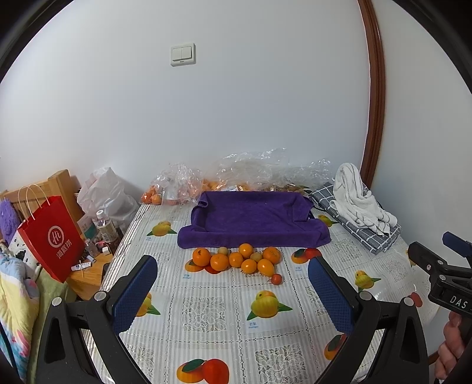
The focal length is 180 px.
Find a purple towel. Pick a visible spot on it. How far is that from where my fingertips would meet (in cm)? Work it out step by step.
Where the fingertips would meet: pixel (232, 252), depth: about 13.1 cm
Purple towel: pixel (225, 219), depth: about 52.1 cm
Ahead = object depth - fingertip depth = 52.1 - 13.1 = 39.0 cm
Right of the fingertips: about -2.3 cm
Down from the fingertips: about 0.7 cm
Straight-line distance = sqrt(ahead^2 + right^2 + down^2) = sqrt(39.0^2 + (-2.3)^2 + 0.7^2) = 39.1 cm
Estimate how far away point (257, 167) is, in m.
0.64
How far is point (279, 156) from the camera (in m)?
0.59
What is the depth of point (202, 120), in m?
0.59
